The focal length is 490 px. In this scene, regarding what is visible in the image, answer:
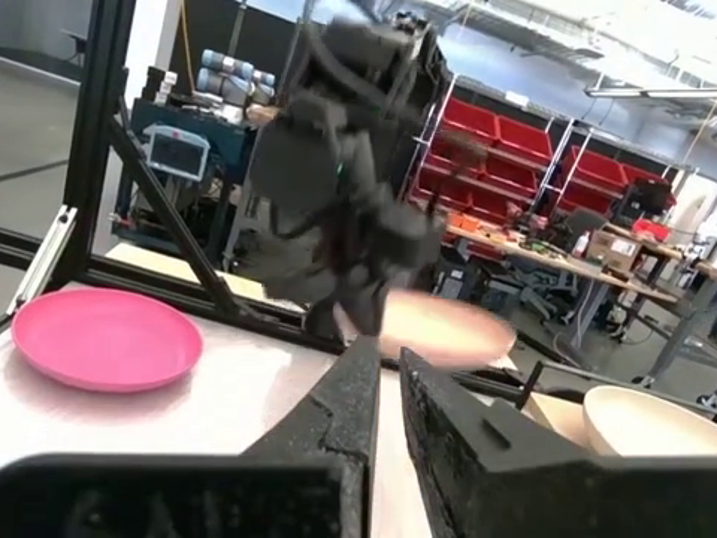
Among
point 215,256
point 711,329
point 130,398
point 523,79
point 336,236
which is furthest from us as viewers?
point 523,79

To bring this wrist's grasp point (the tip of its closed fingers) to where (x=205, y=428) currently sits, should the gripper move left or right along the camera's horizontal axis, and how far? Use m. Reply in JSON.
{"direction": "left", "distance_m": 0.154}

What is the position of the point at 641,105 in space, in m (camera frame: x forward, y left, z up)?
(4.699, -2.675, 1.548)

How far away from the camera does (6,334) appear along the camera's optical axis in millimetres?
480

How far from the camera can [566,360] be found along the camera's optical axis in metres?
3.32

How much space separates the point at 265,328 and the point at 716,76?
16.483 feet

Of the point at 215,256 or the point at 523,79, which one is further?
the point at 523,79

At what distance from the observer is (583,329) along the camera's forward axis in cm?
356.8

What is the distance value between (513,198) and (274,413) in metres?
3.45

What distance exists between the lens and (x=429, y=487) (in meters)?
0.08

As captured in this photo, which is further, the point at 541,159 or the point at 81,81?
the point at 541,159

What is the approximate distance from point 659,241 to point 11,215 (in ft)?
13.90

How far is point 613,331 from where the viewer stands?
12.719 feet

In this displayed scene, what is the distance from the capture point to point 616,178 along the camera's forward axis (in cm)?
416.7

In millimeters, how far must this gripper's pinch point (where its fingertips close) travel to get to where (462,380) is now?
647

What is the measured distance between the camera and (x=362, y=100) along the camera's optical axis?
13.96 inches

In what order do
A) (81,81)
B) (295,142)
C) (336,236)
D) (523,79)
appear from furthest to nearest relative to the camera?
(523,79), (81,81), (336,236), (295,142)

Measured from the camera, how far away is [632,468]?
3.6 cm

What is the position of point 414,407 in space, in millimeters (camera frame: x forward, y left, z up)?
(90, -10, -26)

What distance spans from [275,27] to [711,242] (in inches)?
130.23

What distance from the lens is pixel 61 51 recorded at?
4341 mm

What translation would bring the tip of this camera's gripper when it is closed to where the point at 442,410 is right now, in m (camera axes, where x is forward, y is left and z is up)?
(-0.035, -0.008, -0.002)

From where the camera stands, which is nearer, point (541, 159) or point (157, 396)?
point (157, 396)

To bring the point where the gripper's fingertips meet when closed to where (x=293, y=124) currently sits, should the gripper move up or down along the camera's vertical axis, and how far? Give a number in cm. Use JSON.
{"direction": "up", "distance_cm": 11.2}

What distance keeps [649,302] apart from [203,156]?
10.930ft

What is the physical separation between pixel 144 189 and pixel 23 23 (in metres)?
4.91

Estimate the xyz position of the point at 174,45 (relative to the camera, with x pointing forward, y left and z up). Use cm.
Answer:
(355.6, 138.4, 167.4)
